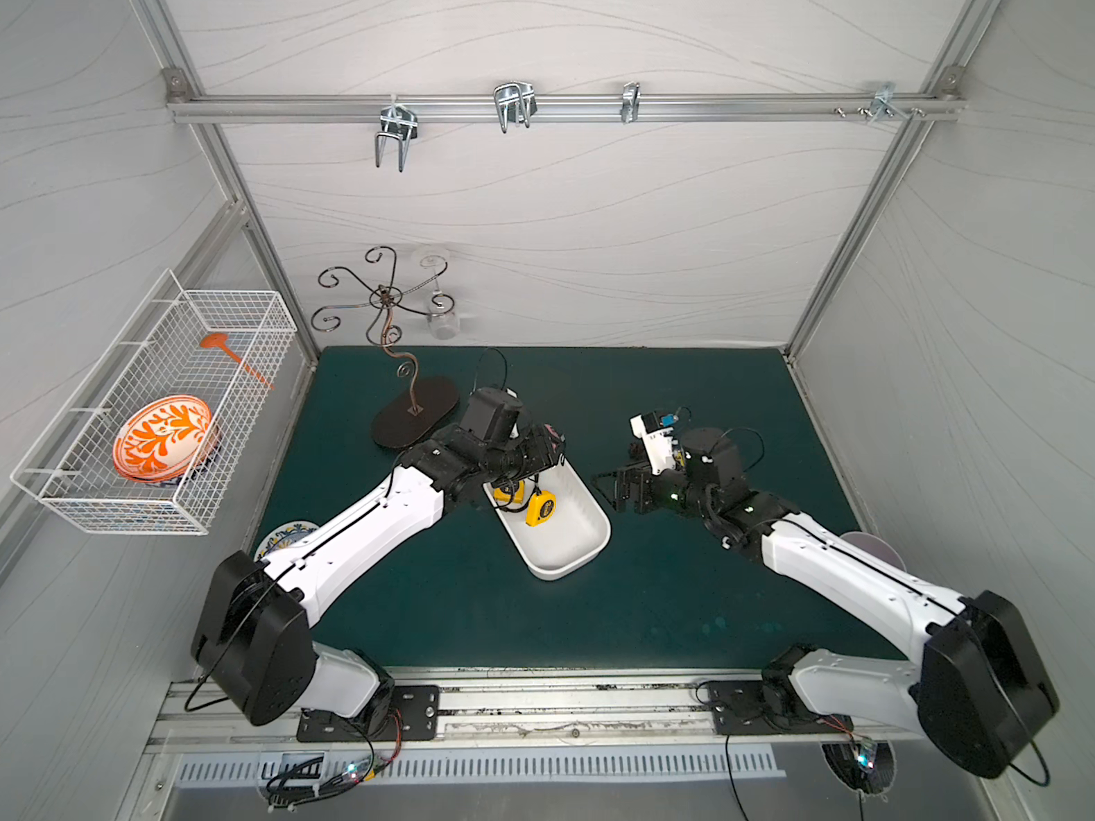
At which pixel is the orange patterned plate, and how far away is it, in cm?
(166, 438), 65.1 cm
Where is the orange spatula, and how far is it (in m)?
(212, 340), 0.794 m
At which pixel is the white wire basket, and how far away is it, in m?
(159, 430), 0.647 m
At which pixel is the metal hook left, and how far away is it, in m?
(399, 122), 0.796 m
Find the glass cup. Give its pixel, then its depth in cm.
(443, 322), 102.7 cm
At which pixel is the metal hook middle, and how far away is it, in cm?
(516, 101), 78.2 cm
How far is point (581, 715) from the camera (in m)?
0.754
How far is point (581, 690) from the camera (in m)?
0.774
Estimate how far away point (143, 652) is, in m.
0.717
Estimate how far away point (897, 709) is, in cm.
50.4
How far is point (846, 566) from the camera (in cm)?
51.4
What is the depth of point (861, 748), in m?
0.723
